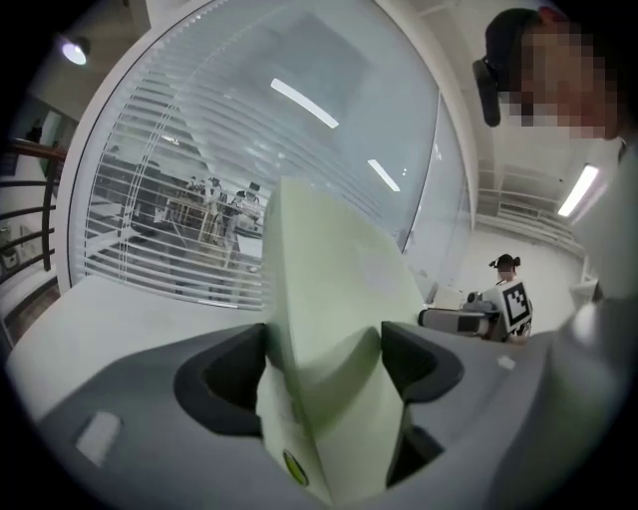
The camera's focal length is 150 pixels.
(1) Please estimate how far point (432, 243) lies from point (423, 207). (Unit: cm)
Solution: approximately 36 centimeters
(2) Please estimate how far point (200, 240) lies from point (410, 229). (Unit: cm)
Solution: approximately 78 centimeters
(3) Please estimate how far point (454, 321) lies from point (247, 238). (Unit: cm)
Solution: approximately 39 centimeters
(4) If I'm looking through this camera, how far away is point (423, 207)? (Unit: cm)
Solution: approximately 67 centimeters
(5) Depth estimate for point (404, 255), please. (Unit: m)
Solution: approximately 0.67 meters
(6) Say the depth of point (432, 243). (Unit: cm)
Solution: approximately 89 centimeters
